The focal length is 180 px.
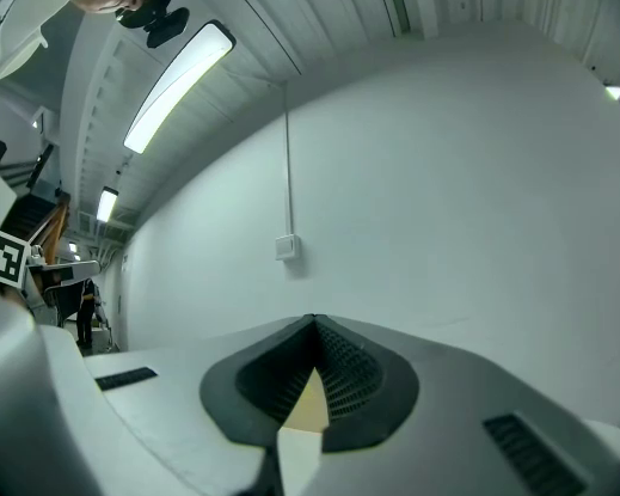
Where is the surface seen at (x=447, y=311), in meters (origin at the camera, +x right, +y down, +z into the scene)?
(0.370, 0.182, 0.412)

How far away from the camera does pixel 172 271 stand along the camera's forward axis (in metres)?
1.242

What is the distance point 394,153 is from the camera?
559 millimetres

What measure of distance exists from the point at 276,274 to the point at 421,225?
549 millimetres

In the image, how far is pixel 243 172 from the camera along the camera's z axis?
0.987m

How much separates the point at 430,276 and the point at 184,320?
1.359 metres

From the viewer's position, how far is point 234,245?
88.8 centimetres

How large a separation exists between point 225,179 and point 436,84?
128.7 cm

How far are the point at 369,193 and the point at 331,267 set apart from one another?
287mm

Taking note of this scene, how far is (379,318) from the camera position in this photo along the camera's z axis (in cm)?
50.2

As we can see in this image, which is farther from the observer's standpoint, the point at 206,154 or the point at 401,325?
the point at 206,154

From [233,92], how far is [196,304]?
4.965 ft

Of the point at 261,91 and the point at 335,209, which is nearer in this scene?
the point at 335,209

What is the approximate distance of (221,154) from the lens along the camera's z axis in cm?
120.5

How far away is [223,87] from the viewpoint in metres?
0.979

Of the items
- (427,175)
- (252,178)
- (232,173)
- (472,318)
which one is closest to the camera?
(472,318)

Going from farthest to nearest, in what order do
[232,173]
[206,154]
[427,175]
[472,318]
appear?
1. [206,154]
2. [232,173]
3. [427,175]
4. [472,318]

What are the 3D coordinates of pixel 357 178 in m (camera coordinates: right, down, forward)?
(0.175, -0.252, 0.616)

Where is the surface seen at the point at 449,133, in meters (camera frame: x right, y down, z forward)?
(0.496, -0.396, 0.461)

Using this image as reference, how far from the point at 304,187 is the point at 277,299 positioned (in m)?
0.469

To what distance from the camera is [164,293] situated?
4.207ft

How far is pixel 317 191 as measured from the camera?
69.6 cm

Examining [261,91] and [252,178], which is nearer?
[252,178]
